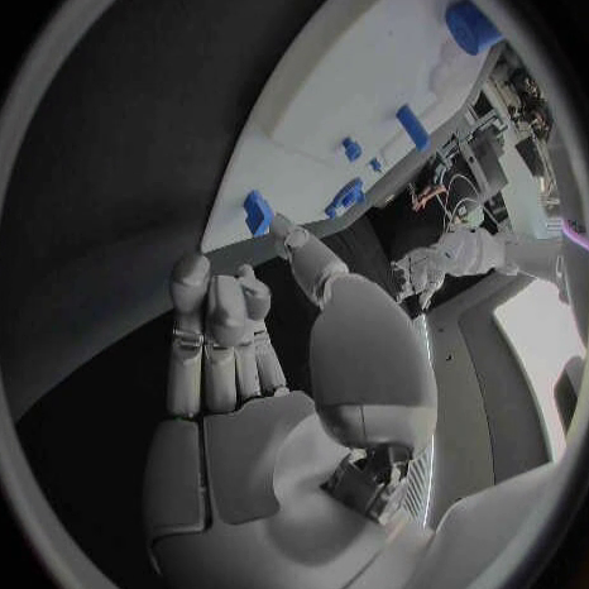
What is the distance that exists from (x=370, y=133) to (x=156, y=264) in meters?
0.225

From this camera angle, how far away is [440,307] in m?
2.369

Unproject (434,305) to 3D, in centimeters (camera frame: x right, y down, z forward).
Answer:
(254.0, 15.3, 249.0)

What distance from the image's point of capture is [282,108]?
64 mm

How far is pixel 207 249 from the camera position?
15.4cm

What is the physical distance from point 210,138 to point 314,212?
0.233 meters

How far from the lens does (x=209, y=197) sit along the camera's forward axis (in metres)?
0.106

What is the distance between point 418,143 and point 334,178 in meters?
0.114

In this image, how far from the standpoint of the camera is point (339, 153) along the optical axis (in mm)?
129

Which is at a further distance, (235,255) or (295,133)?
(235,255)

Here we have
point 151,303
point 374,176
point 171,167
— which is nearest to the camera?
point 171,167

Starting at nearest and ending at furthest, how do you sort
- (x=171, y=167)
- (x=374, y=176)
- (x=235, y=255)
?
(x=171, y=167) < (x=235, y=255) < (x=374, y=176)

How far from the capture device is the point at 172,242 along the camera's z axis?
112mm

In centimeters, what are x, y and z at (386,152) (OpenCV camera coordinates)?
(13.9, -17.1, 20.1)

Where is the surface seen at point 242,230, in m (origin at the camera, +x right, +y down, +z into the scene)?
(-0.055, -0.054, 0.170)

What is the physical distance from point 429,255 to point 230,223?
44.1 cm

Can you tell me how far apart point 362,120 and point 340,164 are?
0.166 ft

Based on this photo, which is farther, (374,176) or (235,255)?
(374,176)

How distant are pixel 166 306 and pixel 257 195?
17.0 centimetres

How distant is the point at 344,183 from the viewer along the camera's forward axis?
24.4cm

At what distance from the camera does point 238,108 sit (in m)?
0.065

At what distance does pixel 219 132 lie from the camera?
7.0cm
